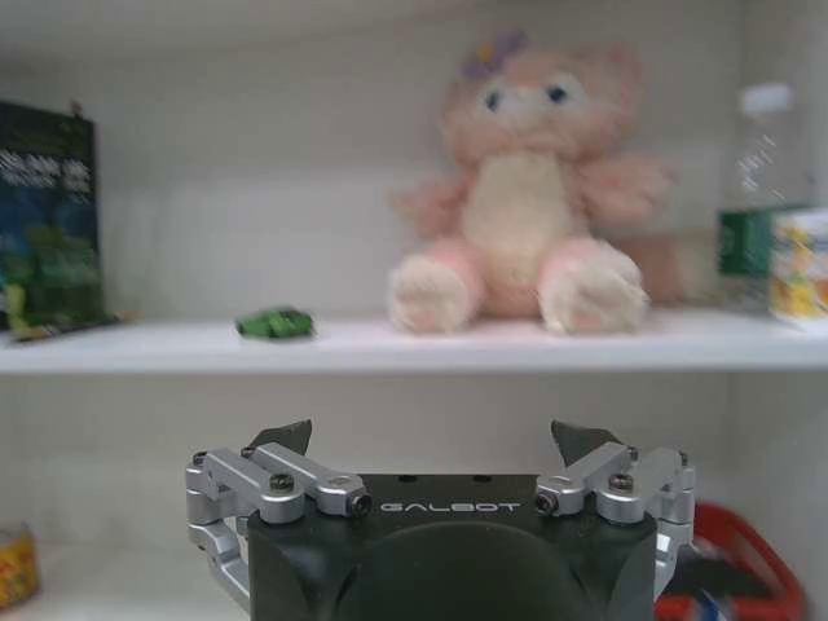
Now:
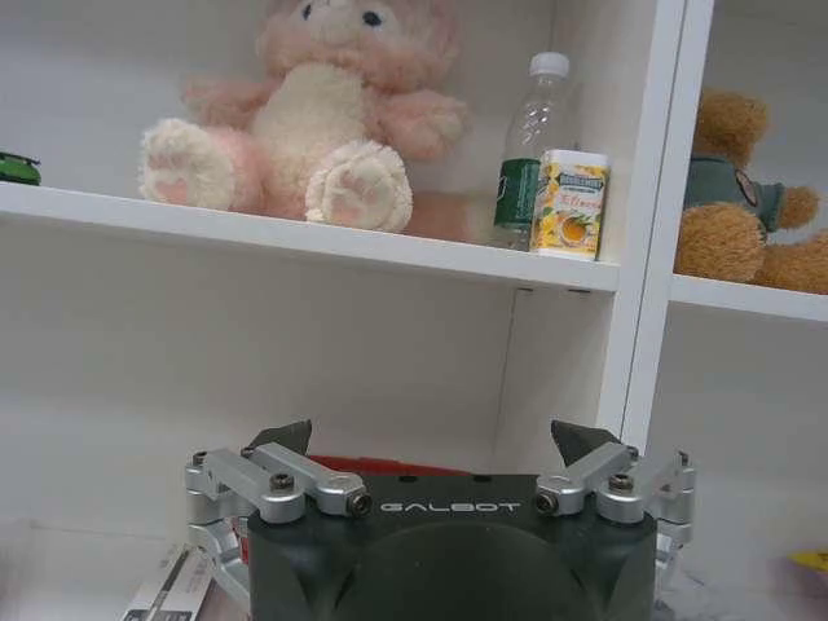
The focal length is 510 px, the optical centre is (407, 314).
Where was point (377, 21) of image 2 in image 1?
[561, 94]
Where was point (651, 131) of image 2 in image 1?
out of view
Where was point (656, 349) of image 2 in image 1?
out of view
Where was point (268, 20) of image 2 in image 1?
[450, 112]
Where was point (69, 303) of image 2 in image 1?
[316, 383]
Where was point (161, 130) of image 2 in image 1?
[407, 273]
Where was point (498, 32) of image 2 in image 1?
[679, 47]
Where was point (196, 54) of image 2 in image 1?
[382, 150]
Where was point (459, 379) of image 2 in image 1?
[682, 409]
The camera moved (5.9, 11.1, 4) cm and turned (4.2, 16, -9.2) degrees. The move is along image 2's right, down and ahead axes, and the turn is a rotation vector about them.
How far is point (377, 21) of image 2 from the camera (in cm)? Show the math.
In image 1: (561, 94)
Lens distortion: small
Without the rotation = (561, 94) rotated by (-4.2, -16, 9.2) degrees = (440, 161)
Shift in y = 161 - 21 = 140 px
Pixels from centre = 161 - 314 = -153 px
Depth = (focal length · move down - pixels from centre · move ahead) / shift = (510 · 11.1 - (-153) · 4) / 140 = (5661 - (-612)) / 140 = 6273 / 140 = 44.8 cm
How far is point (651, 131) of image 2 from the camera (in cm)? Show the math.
In image 1: out of view, so can't triangulate
Depth by eye ≈ 33.0 cm
